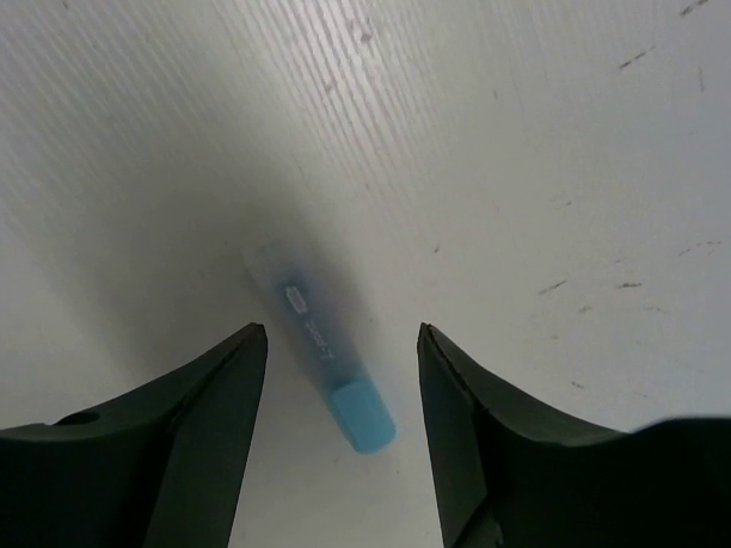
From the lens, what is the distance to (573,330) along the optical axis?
0.244 m

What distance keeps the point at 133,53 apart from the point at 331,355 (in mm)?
138

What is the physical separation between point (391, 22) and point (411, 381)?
16.0 centimetres

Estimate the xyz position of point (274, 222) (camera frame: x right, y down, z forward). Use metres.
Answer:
(-0.038, -0.021, 0.193)

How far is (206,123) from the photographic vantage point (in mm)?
175

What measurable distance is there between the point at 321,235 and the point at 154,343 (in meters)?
0.086

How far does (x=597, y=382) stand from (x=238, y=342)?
8.55 inches

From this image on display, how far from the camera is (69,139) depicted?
0.549 ft

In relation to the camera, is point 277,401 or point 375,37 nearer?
point 375,37

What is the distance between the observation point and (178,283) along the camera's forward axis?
19.3 cm

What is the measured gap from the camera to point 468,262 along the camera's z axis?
0.712 feet

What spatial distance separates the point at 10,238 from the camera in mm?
174

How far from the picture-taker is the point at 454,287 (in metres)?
0.220

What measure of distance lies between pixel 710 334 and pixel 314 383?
8.88 inches

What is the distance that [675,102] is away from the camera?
0.211 m

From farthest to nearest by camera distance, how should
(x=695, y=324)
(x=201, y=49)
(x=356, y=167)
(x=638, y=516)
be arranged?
(x=695, y=324) > (x=356, y=167) > (x=201, y=49) > (x=638, y=516)

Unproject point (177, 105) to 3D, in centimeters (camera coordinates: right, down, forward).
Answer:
(-6.9, -6.2, 17.1)

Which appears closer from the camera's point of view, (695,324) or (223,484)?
(223,484)

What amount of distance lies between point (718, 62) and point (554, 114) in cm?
8.0

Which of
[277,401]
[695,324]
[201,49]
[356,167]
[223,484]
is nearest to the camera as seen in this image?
[223,484]

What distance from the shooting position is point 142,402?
8.3 centimetres

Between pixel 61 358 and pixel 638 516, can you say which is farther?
pixel 61 358

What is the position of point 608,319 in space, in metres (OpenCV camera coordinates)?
(0.128, 0.024, 0.246)
